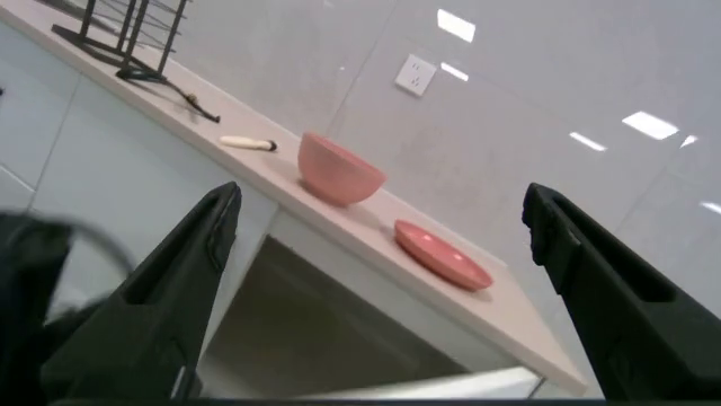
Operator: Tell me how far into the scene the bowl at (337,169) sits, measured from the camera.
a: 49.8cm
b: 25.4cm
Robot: a: 49.8cm
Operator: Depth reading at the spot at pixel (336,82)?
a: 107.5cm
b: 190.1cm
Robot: a: 107.5cm
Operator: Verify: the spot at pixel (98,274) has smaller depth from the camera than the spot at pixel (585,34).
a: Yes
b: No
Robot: a: Yes
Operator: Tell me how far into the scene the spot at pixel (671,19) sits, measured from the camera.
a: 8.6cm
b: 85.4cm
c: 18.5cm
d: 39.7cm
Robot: b: 85.4cm
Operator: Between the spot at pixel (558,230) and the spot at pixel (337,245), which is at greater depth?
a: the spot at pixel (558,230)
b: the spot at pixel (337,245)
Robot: b: the spot at pixel (337,245)
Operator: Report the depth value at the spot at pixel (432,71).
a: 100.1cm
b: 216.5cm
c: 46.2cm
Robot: a: 100.1cm
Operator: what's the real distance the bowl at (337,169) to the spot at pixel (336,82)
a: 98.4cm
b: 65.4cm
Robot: b: 65.4cm
